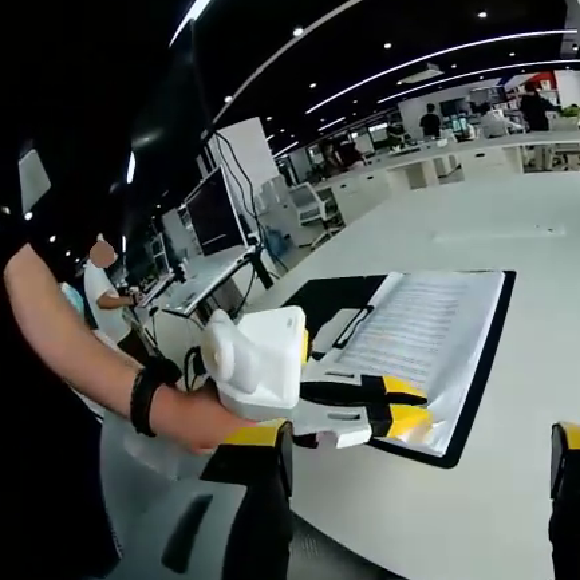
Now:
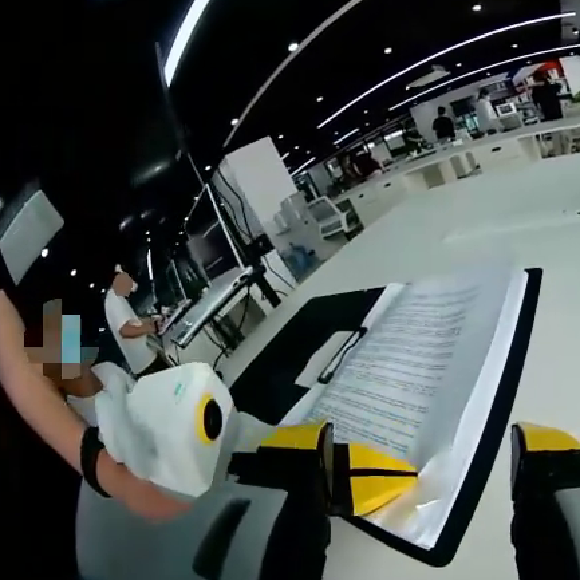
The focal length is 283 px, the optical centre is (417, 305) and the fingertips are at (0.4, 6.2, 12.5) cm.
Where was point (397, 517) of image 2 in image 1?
[418, 434]
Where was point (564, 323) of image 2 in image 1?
[534, 319]
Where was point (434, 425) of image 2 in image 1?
[438, 374]
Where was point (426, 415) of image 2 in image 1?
[431, 368]
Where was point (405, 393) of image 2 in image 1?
[413, 352]
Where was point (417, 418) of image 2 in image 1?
[424, 369]
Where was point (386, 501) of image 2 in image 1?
[409, 423]
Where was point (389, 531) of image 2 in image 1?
[409, 447]
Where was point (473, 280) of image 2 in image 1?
[462, 275]
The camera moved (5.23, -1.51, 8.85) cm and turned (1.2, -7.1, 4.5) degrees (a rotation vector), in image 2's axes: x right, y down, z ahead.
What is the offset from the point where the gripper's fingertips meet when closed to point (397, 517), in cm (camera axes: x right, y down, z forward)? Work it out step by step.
Same point in image 1: (418, 434)
Lens distortion: too large to triangulate
Depth ≈ 14.5 cm
Right of the camera ≈ -1.3 cm
Down from the camera ≈ 13.7 cm
Offset = (right, down, depth) - fingertips = (-1.3, 13.7, 14.5) - (0.4, 6.2, 12.5) = (-1.7, 7.5, 2.0) cm
Would the fingertips close on that exact spot? no
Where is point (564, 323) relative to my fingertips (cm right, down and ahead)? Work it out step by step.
Same point in image 1: (534, 319)
Lens distortion: too large to triangulate
Depth ≈ 23.4 cm
Right of the camera ≈ 13.5 cm
Down from the camera ≈ 1.6 cm
Offset = (right, down, depth) - fingertips = (13.5, 1.6, 23.4) - (0.4, 6.2, 12.5) = (13.1, -4.6, 10.9) cm
Would the fingertips close on that exact spot? no
